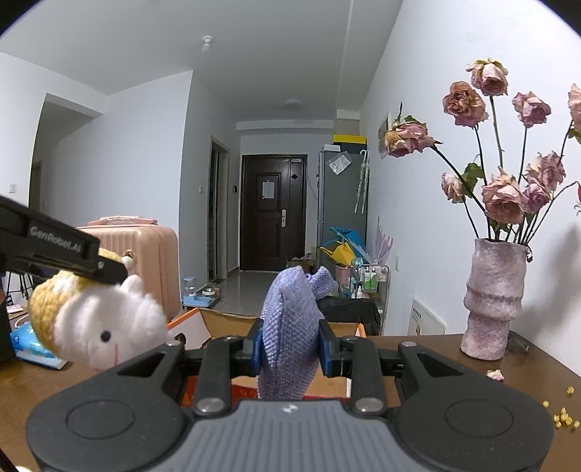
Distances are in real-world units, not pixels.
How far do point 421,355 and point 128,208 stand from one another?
3.28m

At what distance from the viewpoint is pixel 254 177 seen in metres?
4.75

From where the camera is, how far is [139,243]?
0.46 m

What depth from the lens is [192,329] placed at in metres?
0.49

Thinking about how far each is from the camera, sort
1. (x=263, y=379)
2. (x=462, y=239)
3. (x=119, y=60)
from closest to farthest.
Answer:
1. (x=263, y=379)
2. (x=462, y=239)
3. (x=119, y=60)

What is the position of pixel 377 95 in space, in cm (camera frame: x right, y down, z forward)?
(85.6, -166.4, 223.3)

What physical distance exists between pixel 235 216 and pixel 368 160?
256.7cm

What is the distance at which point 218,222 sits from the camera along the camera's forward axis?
401.0 centimetres

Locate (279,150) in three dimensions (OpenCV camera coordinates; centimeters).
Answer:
(-21.0, -202.5, 460.0)

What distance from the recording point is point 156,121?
249.3 cm

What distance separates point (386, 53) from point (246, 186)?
11.523 feet

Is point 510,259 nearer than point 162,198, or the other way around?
point 510,259

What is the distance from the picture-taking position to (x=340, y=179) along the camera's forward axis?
115.55 inches

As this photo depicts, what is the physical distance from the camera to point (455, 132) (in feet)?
2.98

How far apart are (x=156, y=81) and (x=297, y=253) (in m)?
3.65

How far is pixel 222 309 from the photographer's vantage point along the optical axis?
296.7 centimetres

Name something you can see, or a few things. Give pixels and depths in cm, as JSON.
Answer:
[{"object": "purple knit pouch", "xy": [291, 326], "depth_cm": 10.6}, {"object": "table", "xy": [446, 345], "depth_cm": 51.6}]

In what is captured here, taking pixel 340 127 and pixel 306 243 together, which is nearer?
pixel 340 127
